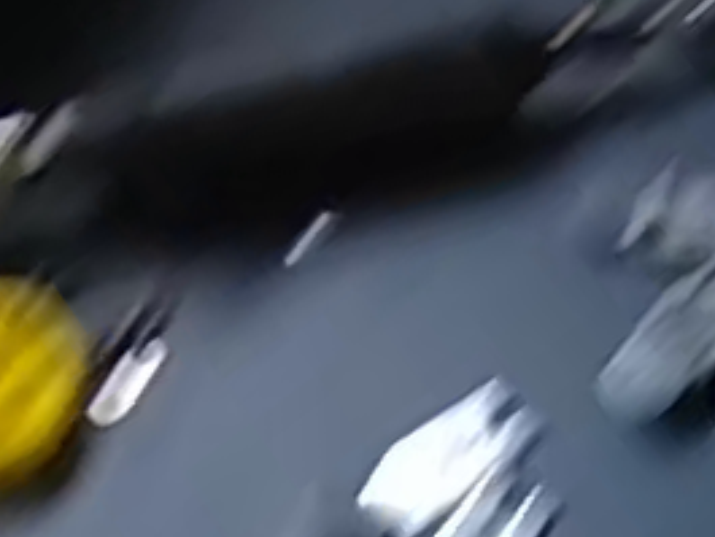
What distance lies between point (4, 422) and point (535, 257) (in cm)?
15.4

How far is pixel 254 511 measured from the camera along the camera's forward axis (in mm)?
392

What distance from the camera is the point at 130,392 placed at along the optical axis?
42.9 cm

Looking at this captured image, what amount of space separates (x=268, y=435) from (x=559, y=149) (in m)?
0.140

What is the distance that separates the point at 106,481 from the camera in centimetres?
41.0

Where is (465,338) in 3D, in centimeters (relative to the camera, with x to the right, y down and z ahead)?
(3.0, 1.9, 42.9)

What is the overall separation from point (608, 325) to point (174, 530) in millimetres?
128

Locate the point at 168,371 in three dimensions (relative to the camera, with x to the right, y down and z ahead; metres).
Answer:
(-0.052, 0.028, 0.432)

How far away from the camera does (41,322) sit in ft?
1.404

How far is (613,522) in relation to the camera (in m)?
0.382

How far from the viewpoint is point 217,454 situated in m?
0.407

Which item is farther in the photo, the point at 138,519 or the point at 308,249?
the point at 308,249

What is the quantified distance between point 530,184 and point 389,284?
2.32 inches

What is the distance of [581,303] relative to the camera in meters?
0.432

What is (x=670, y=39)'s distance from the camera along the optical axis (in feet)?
1.640

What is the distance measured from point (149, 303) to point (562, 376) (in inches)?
4.69

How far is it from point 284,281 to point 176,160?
5.2cm

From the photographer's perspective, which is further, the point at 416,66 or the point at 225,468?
the point at 416,66

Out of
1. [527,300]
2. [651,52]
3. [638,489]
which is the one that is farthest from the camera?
[651,52]

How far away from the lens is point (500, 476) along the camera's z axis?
394mm

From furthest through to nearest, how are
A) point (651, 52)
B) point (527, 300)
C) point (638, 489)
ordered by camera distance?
point (651, 52), point (527, 300), point (638, 489)

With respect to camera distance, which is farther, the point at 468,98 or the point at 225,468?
the point at 468,98

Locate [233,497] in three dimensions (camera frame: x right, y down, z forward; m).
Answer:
(-0.031, 0.057, 0.397)
